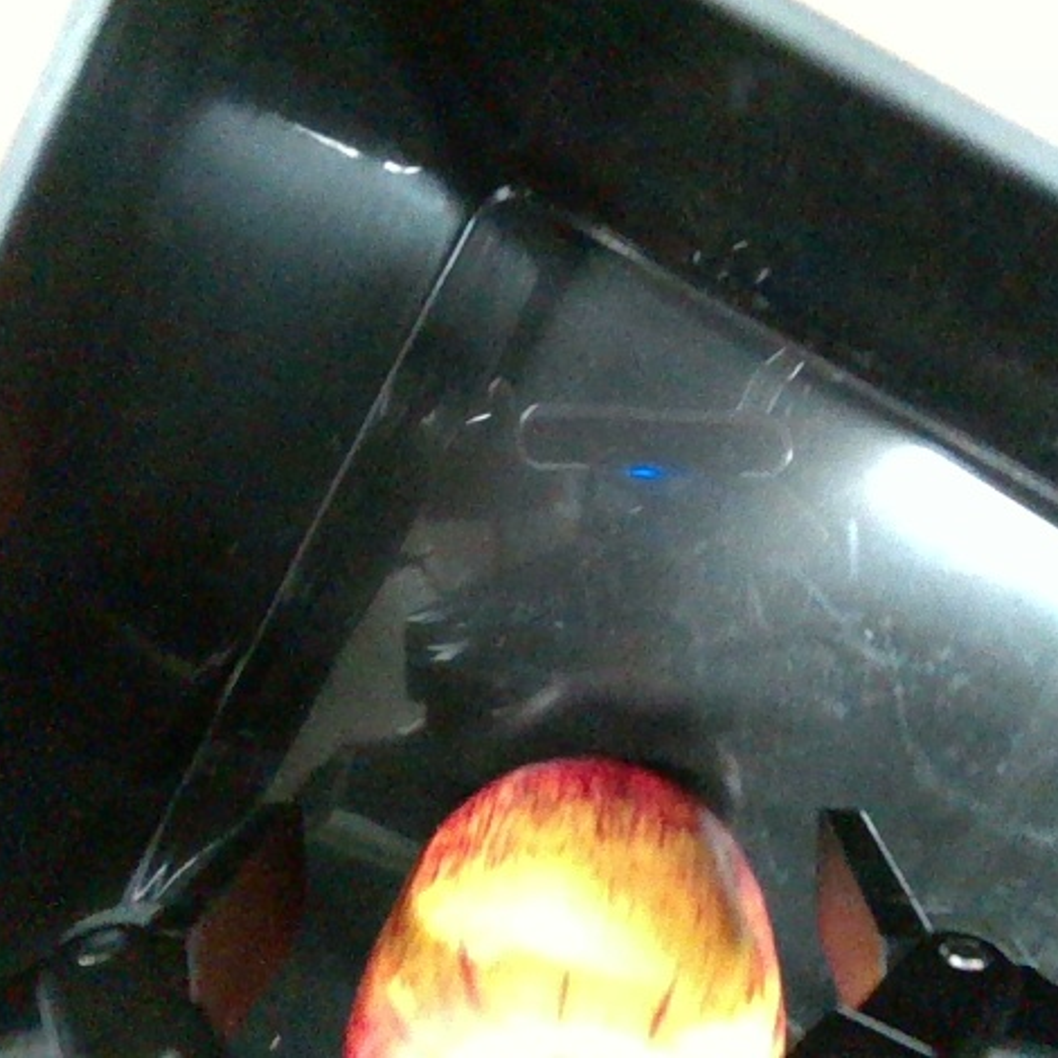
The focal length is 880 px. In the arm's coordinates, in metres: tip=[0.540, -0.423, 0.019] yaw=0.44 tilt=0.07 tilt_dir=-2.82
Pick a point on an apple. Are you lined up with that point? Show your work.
Apple: pixel (566, 926)
Where the gripper would land: (571, 819)
Offset right in the image ≈ 0.008 m
Offset up in the image ≈ 0.014 m, after correcting for the viewing angle (in raw pixels, the point is below the landing spot)
Image right, in the arm's axes = (cos(yaw), sin(yaw)) = (cos(0.44), sin(0.44)) = (0.905, 0.426)
Image up, in the arm's axes = (-sin(yaw), cos(yaw)) = (-0.426, 0.905)
Move = offset right × image right + offset up × image up = 0.008 × (0.905, 0.426) + 0.014 × (-0.426, 0.905) = (0.001, 0.016) m
New position = tip + move = (0.540, -0.423) + (0.001, 0.016) = (0.541, -0.407) m
Distance to move = √(0.001² + 0.016²) = 0.016 m
Lined up (within 0.02 m)? 0.016 < 0.02, so yes
